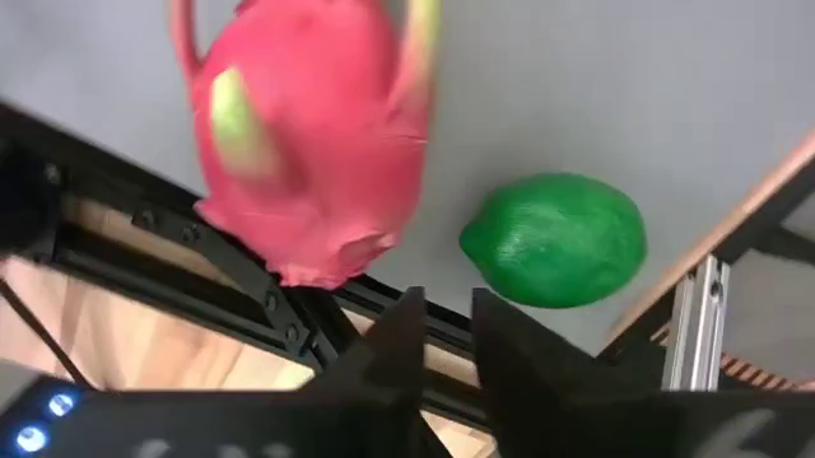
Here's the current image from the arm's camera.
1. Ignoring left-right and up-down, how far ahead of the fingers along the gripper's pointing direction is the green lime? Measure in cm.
About 6.5 centimeters
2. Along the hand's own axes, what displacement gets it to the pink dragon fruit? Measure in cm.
4.0 centimeters left, 3.9 centimeters up, 3.2 centimeters forward
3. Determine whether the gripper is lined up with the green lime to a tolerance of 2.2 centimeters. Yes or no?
No
